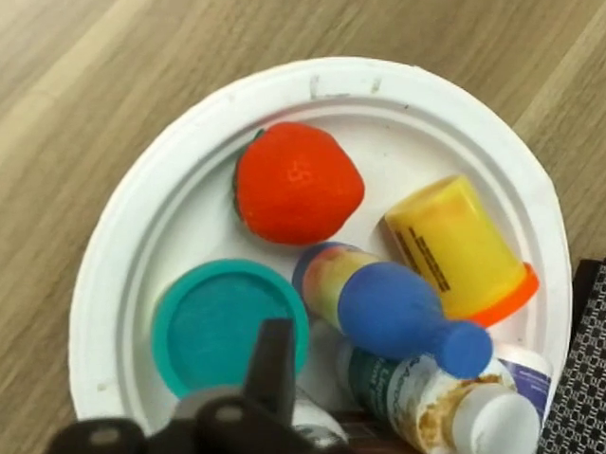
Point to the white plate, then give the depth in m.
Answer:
(349,74), 0.268 m

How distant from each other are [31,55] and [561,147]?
23.4 cm

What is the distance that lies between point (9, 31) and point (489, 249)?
0.190 m

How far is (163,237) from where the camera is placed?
10.16 inches

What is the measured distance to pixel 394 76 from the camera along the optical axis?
0.275 m

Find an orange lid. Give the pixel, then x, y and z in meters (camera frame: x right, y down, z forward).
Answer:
(508,300), at (0.081, 0.029, 0.266)

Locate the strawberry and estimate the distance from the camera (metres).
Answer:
(297, 185), 0.241 metres

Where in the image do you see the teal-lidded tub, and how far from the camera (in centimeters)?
(227, 324), 22.4 centimeters

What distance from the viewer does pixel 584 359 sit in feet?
1.013

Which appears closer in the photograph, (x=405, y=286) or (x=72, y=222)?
(x=405, y=286)

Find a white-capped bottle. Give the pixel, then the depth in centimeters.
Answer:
(439,409), 22.4 centimeters

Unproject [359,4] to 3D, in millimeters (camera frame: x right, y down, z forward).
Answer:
(24, -92, 291)

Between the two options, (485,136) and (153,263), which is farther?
(485,136)

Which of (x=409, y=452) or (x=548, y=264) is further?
(x=548, y=264)

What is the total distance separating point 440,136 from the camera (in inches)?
11.46

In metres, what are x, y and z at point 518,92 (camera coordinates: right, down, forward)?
(0.100, -0.063, 0.320)

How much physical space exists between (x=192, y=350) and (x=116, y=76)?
0.352ft

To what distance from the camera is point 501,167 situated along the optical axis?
29.7 cm

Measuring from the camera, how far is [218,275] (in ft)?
0.733

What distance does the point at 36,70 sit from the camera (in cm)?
25.3

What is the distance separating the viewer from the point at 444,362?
221 millimetres

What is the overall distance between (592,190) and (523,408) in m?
0.164
